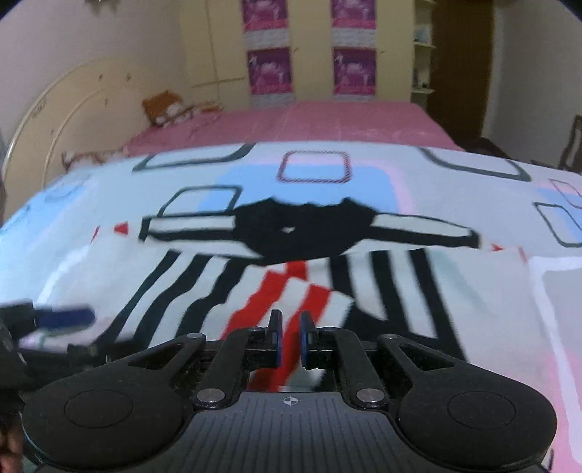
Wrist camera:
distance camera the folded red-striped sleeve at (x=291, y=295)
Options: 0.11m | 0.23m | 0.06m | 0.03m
0.23m
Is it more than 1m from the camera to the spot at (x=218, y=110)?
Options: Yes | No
Yes
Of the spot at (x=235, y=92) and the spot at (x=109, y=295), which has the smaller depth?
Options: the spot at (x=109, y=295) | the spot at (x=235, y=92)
the spot at (x=109, y=295)
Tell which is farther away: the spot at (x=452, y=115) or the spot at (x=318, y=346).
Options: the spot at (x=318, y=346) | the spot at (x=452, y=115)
the spot at (x=452, y=115)
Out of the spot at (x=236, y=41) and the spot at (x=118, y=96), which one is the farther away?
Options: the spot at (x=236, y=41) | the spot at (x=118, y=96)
the spot at (x=236, y=41)
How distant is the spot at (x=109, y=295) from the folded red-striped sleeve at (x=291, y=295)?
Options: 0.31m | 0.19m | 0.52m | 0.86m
0.19m
